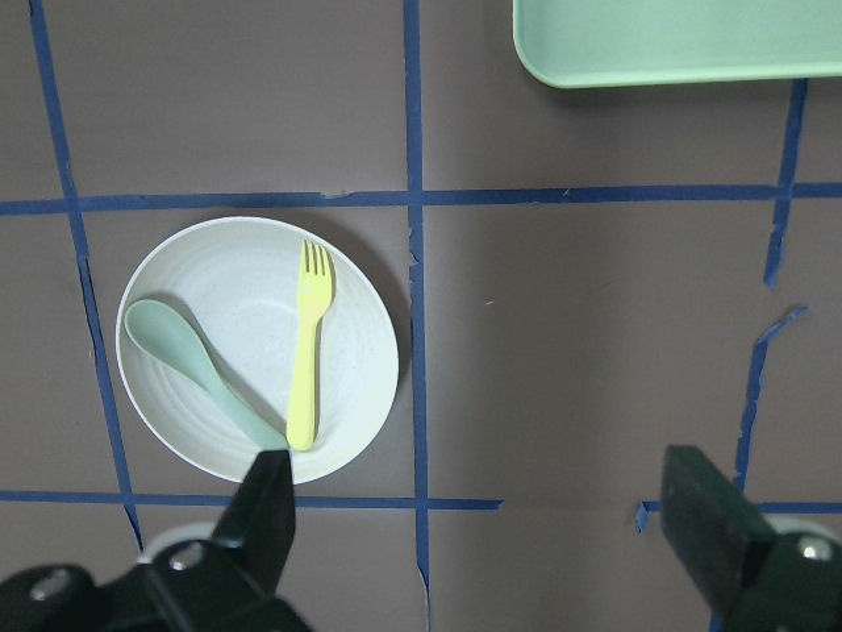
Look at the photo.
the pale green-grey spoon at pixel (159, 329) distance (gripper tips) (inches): 13.3
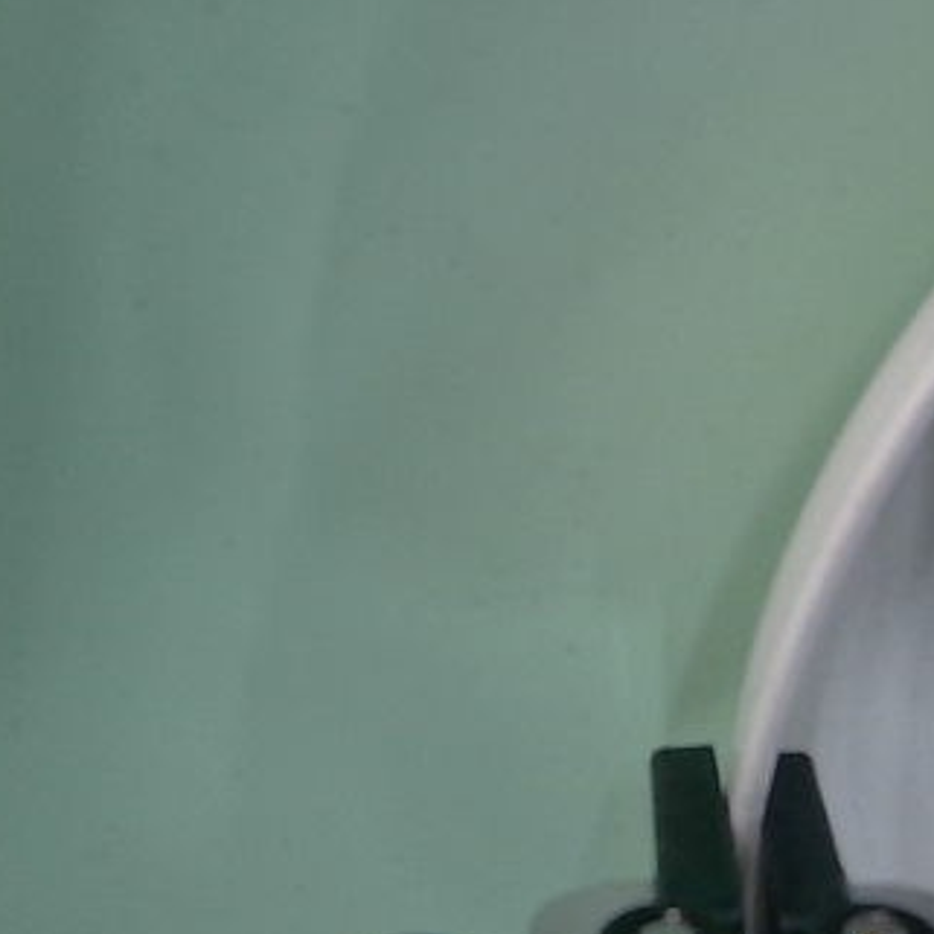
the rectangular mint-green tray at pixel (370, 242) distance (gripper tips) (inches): 3.1
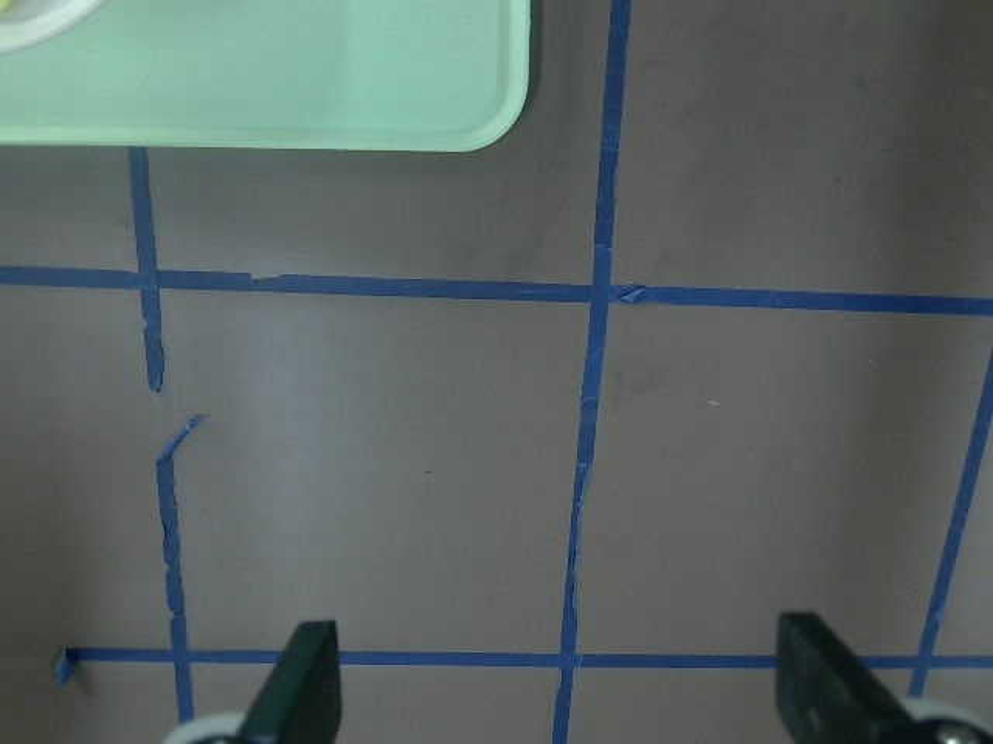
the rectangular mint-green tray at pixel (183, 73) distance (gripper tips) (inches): 12.8
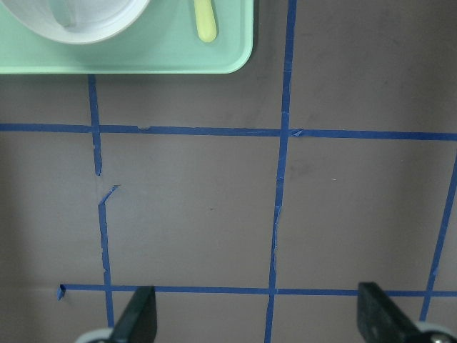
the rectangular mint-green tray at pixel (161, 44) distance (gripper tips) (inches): 12.9
